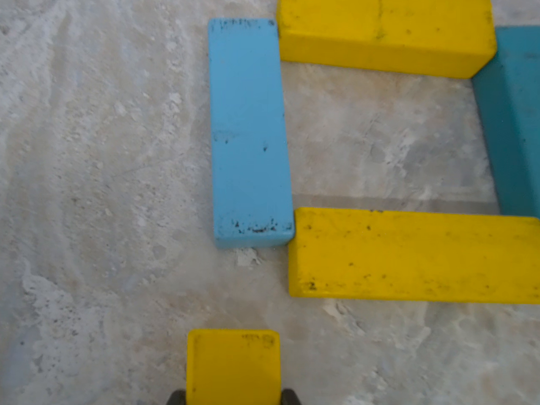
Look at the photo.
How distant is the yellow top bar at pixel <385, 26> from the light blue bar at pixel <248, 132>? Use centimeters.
7.3 centimeters
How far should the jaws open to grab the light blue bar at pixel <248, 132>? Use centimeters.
Around 2.8 centimeters, I'd say.
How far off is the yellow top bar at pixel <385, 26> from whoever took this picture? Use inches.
4.6 inches or so.
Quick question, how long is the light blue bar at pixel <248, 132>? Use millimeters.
Around 87 millimeters, longest side.
